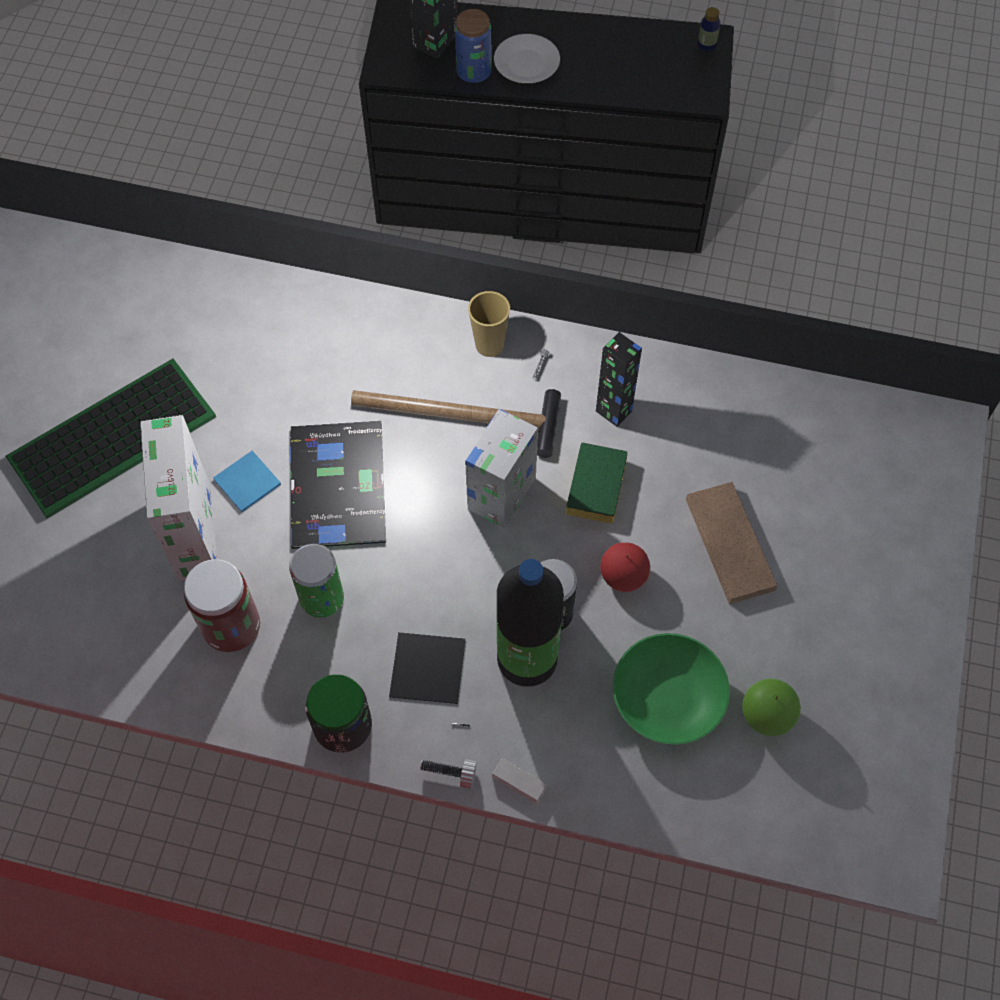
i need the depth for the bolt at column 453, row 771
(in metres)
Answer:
Maybe 1.93 m.
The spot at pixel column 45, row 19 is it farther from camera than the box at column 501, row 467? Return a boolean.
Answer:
True
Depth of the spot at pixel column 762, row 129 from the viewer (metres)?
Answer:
3.65 m, roughly.
